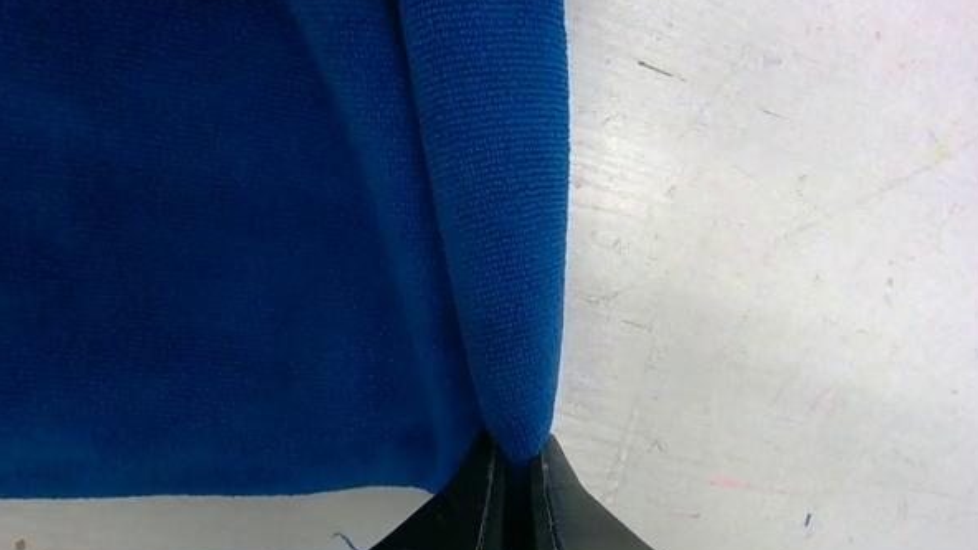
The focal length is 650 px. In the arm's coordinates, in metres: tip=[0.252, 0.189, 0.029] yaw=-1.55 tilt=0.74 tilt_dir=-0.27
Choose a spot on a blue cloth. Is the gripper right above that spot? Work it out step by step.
Blue cloth: at (275, 187)
Where the gripper would land: (501, 429)
Offset right in the picture ≈ -0.051 m
Offset up in the picture ≈ 0.058 m
Picture right, in the arm's axes = (cos(yaw), sin(yaw)) = (cos(-1.55), sin(-1.55)) = (0.021, -1.000)
Picture up, in the arm's axes = (-sin(yaw), cos(yaw)) = (1.000, 0.021)
Move = offset right · picture right + offset up · picture up = -0.051 · (0.021, -1.000) + 0.058 · (1.000, 0.021) = (0.057, 0.052) m
Target = tip + move = (0.252, 0.189) + (0.057, 0.052) = (0.309, 0.241) m
Length of the move = √(0.057² + 0.052²) = 0.077 m
Lined up (within 0.02 m)? 0.077 ≥ 0.02, so no
